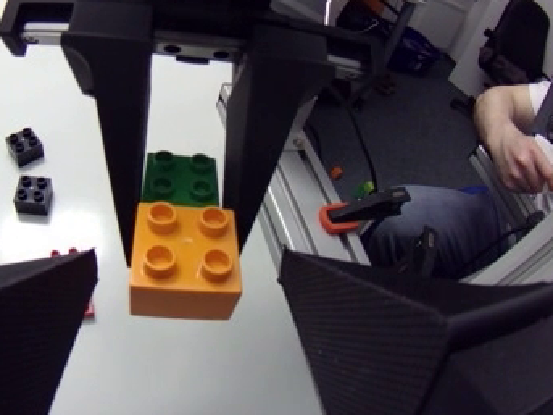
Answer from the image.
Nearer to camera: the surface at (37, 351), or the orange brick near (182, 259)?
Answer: The surface at (37, 351)
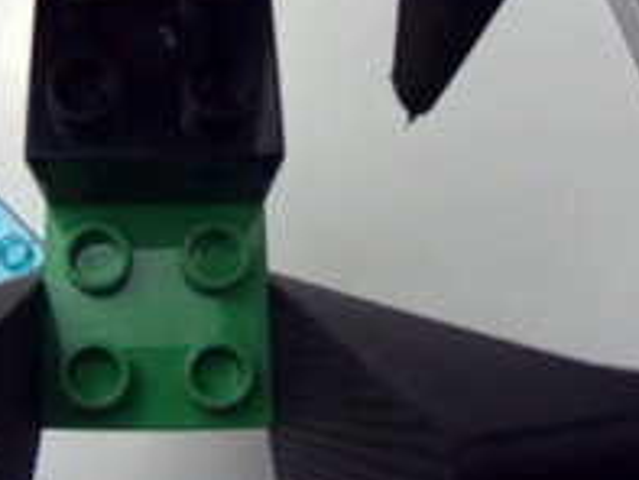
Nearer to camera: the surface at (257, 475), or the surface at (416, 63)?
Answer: The surface at (416, 63)
